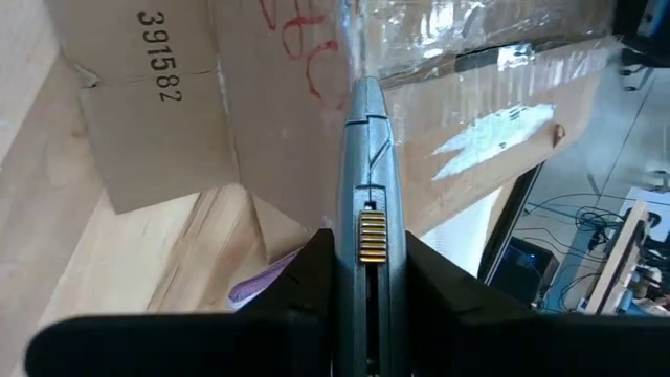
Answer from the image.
Prompt: Identify the one closer to the camera: pixel (67, 231) or pixel (192, 223). Answer in a sentence.
Response: The nearer one is pixel (67, 231).

Prompt: how far away is pixel (639, 90) from the camera in this shot
Answer in a sentence.
Response: The camera is 343.0 cm from pixel (639, 90).

Prompt: Based on this photo, what's the distance between pixel (576, 191) and the number at (177, 97)? Tell me briefly.
Response: 385.5 cm

Prompt: I want to know how far the number at (177, 97) is from the camera. Tell me briefly.
Response: Around 20.0 cm.

Prompt: how far past pixel (32, 101) is pixel (559, 308), depth-wise
Answer in a sentence.
Response: The gap is 210.4 cm.

Prompt: Estimate the true distance between pixel (84, 57) and pixel (32, 101). Tell me briefly.
Response: About 3.2 cm, straight-line.

